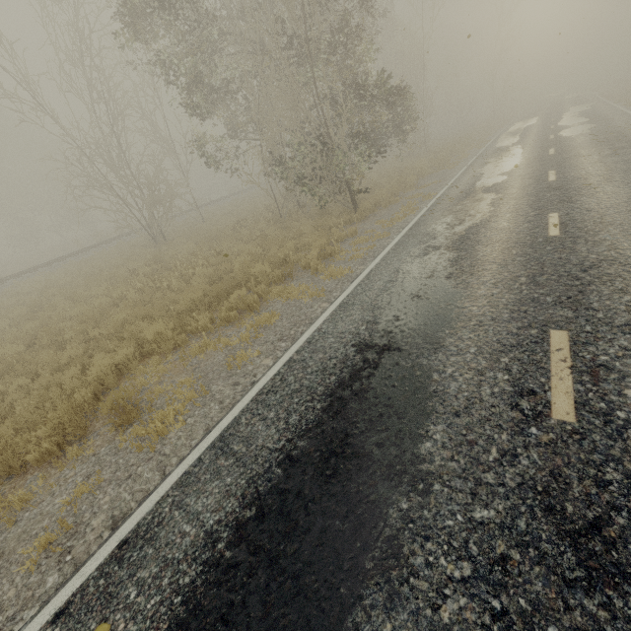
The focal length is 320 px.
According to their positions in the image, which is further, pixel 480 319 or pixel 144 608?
pixel 480 319

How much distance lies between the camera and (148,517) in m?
3.28

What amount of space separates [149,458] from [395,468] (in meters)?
3.30

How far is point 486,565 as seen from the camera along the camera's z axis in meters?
2.14

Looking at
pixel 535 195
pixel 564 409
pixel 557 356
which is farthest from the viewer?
pixel 535 195

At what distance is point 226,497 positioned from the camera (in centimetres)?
319

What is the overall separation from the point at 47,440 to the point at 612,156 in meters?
16.7

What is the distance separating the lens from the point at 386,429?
3.34 m

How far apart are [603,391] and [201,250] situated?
1398 cm

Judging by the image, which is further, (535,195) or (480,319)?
(535,195)

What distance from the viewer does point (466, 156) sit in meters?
20.2

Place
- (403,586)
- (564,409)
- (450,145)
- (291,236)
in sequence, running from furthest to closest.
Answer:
(450,145)
(291,236)
(564,409)
(403,586)

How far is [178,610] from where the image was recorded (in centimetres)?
243

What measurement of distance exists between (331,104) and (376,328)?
1348 cm

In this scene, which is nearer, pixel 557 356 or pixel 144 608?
pixel 144 608

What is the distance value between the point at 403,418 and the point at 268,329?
12.6 feet

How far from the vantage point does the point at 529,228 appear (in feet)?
22.9

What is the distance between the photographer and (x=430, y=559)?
226cm

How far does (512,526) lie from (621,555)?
1.95 feet

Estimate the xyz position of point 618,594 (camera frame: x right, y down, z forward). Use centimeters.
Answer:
(180, 165, 187)

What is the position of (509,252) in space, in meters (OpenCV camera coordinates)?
(3.81, -1.23, 6.20)

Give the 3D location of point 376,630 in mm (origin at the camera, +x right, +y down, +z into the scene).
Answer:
(387, 2009, 2012)
